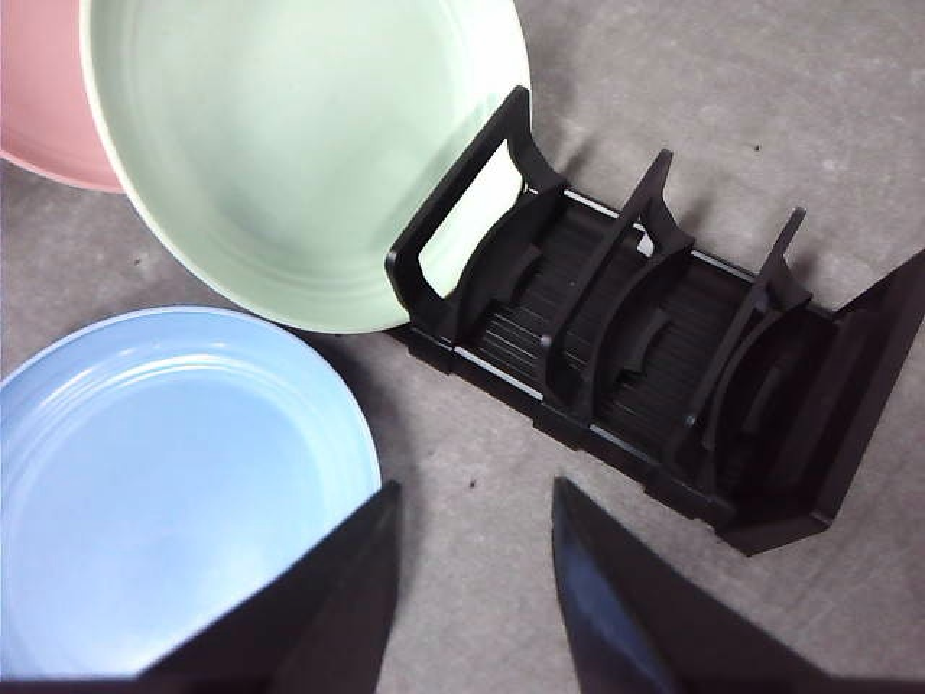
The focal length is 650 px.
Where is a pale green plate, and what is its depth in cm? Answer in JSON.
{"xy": [278, 133], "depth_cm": 27.4}
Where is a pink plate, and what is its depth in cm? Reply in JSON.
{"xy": [49, 138], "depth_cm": 30.9}
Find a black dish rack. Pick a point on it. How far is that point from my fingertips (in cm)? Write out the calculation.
Where the fingertips would meet: pixel (479, 501), depth ~ 12.3 cm
Black dish rack: pixel (691, 369), depth ~ 30.6 cm
Forward = object depth - fingertip depth = 30.6 - 12.3 = 18.3 cm
Right of the fingertips ~ 10.1 cm
Down from the fingertips ~ -1.8 cm
Straight-line distance = sqrt(forward**2 + right**2 + down**2) = sqrt(18.3**2 + 10.1**2 + (-1.8)**2) = 21.0 cm
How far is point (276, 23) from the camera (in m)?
0.268
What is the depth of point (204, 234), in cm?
24.4
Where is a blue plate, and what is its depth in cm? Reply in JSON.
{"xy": [188, 447], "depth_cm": 30.5}
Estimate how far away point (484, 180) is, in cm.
33.1
